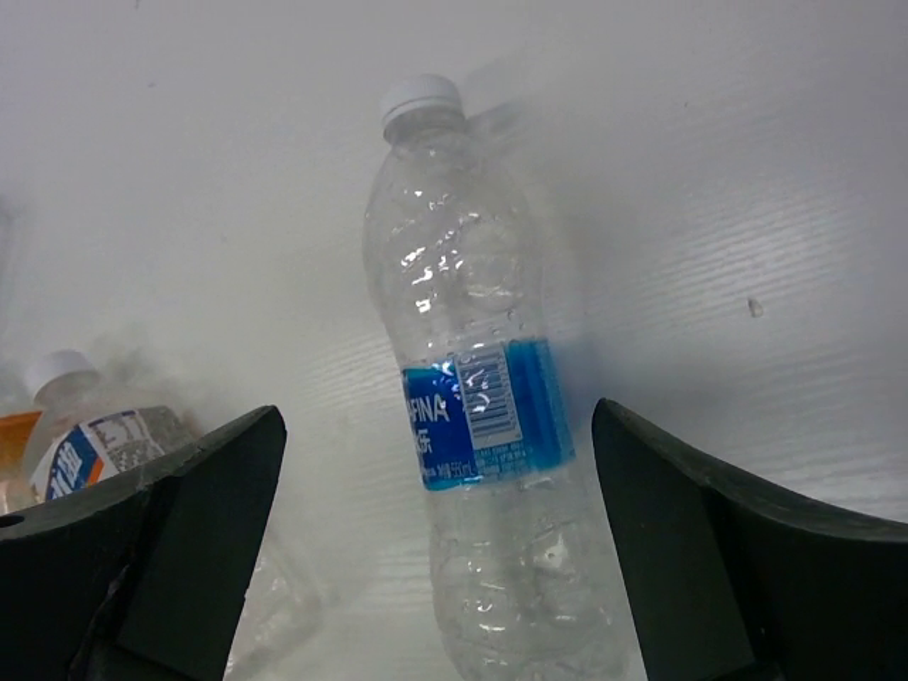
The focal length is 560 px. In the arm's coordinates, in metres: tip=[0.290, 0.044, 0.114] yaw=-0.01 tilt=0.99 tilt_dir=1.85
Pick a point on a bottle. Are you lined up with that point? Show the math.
Bottle: pixel (451, 263)
Spot straight below the gripper: (474, 411)
Offset right in the picture ≈ -0.009 m
Offset up in the picture ≈ 0.048 m
Picture right, in the arm's axes = (cos(yaw), sin(yaw)) = (cos(-0.01), sin(-0.01)) = (1.000, -0.010)
Picture up, in the arm's axes = (-sin(yaw), cos(yaw)) = (0.010, 1.000)
Move = offset right × picture right + offset up × picture up = -0.009 × (1.000, -0.010) + 0.048 × (0.010, 1.000) = (-0.009, 0.048) m
New position = tip + move = (0.290, 0.044) + (-0.009, 0.048) = (0.281, 0.092) m
Length of the move = √((-0.009)² + 0.048²) = 0.049 m
Lined up (within 0.02 m)? 0.049 ≥ 0.02, so no
